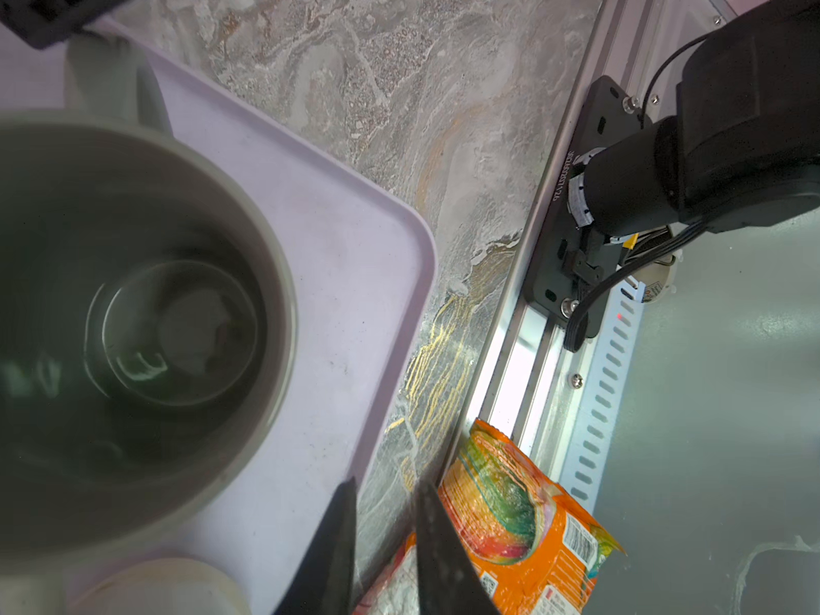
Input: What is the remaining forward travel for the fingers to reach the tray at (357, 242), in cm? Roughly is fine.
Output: 14 centimeters.
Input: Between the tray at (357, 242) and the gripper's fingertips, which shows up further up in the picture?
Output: The tray at (357, 242).
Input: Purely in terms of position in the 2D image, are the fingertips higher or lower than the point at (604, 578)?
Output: Higher.
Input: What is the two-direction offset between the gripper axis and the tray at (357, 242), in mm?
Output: Left by 17 millimeters; up by 25 millimeters.
